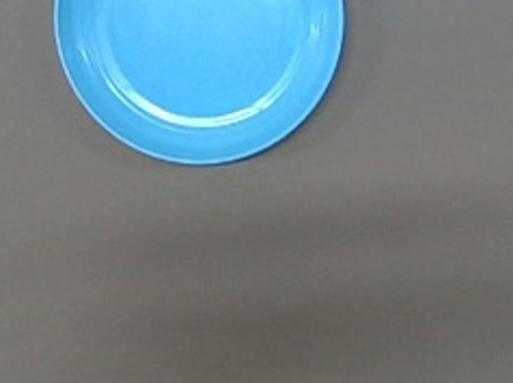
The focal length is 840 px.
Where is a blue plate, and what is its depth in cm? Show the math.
Position in the image: (199, 13)
Opposite edges: (54, 18), (343, 18)
Apparent span = 343 − 54 = 289 px
Physical span ≈ 19.8 cm
Distance = focal length × physical span ÷ apparent span = 840 × 19.8 ÷ 289 = 57.6 cm
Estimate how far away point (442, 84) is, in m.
0.581
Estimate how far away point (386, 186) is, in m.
0.591
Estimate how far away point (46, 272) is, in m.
0.614
